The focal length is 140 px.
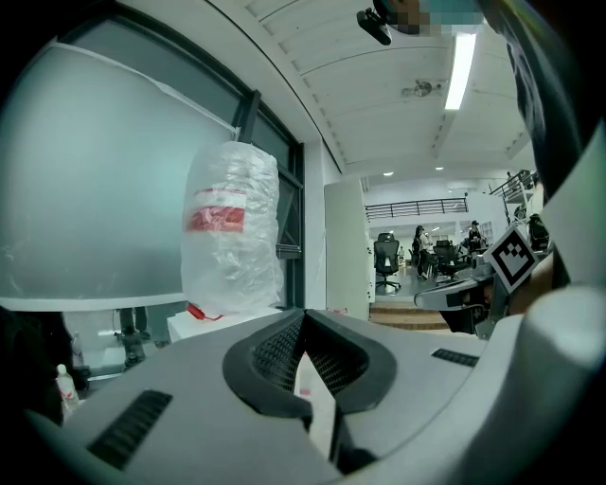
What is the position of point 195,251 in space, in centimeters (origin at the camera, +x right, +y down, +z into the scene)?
(-23.1, 2.2, 26.5)

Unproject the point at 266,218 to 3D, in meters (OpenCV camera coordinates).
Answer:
(-0.095, -0.060, 0.365)

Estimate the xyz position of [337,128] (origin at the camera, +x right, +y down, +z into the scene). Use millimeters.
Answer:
(558, -1810, 1905)

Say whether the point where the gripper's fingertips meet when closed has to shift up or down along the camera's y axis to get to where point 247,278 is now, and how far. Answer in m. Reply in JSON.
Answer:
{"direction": "down", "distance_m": 0.028}

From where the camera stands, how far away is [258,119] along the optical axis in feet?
4.137

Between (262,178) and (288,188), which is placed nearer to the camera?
(262,178)

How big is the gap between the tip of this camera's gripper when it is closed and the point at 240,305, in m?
0.248

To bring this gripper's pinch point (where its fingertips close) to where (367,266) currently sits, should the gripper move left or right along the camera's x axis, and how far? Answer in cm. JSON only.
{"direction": "right", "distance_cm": 67.1}

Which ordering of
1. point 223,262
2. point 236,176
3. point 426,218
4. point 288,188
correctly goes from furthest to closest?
point 426,218 > point 288,188 > point 236,176 > point 223,262

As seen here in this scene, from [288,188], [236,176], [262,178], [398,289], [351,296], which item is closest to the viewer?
[236,176]

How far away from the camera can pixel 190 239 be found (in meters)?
0.271

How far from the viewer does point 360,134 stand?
1998mm

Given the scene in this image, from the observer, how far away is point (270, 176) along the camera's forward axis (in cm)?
37.6

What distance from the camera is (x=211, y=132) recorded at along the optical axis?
0.767 meters

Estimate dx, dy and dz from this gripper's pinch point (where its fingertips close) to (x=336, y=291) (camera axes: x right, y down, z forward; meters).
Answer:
(0.359, 0.491, 1.366)

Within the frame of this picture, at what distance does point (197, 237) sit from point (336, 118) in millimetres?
2438

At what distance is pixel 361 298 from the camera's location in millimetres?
1337

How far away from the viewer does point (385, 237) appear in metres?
2.952

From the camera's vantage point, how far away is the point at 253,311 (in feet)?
1.115

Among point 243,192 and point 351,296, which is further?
point 351,296

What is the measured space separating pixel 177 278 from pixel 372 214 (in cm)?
765.2

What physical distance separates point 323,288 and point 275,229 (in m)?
1.317

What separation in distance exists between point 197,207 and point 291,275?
1.551 metres

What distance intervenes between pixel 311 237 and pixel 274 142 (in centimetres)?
127.9

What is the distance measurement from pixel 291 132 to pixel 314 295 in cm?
213.0

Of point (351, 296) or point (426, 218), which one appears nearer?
point (351, 296)

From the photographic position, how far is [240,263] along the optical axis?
284mm
